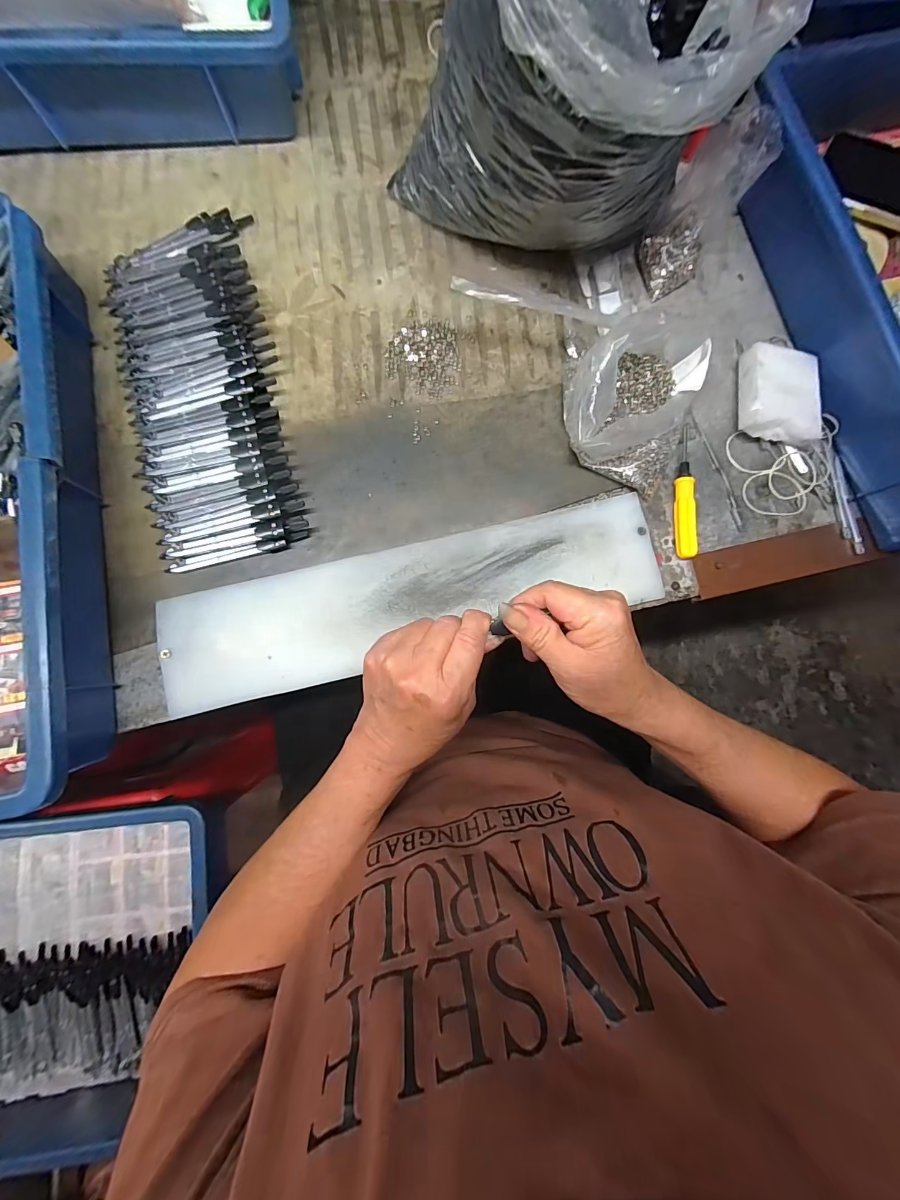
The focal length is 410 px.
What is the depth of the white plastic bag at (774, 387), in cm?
36.4
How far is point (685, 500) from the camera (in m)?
0.350
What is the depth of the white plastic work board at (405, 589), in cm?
33.5
